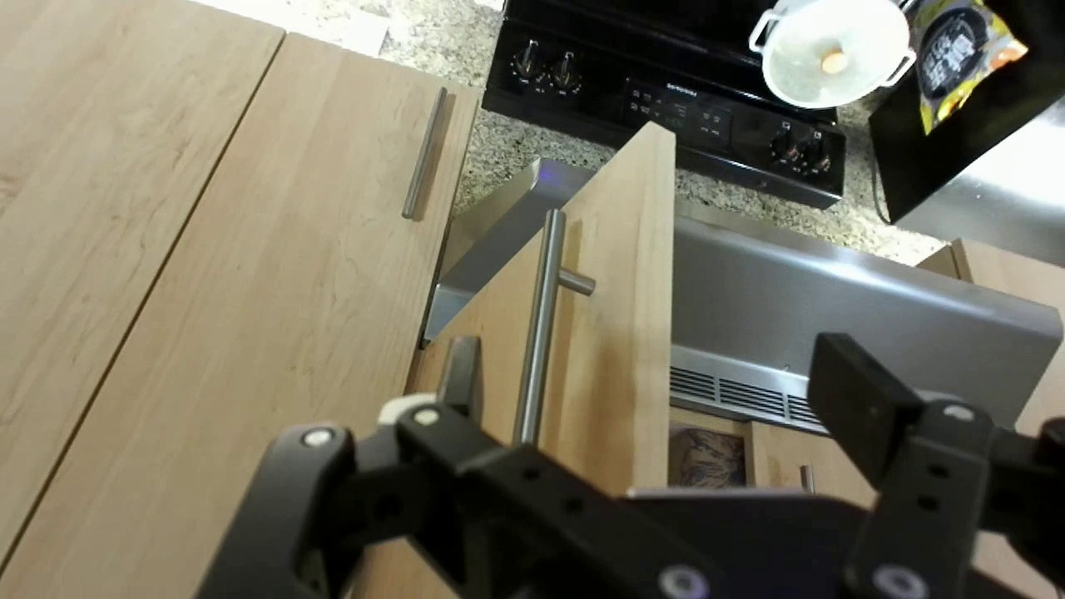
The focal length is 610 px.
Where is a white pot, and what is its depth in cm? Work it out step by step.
Location: (837, 52)
Endpoints: (762, 54), (915, 54)
Size in pixels = 915 − 762 = 153 px
Physical size ≈ 28.9 cm
Distance = focal length × physical size / size in pixels = 610 × 28.9 / 153 = 115.2 cm
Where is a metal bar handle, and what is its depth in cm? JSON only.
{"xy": [442, 96], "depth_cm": 78.7}
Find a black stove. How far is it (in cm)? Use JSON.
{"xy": [608, 65], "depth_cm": 123.3}
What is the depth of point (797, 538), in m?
0.087
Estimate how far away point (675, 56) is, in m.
1.295
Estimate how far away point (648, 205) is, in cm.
31.7
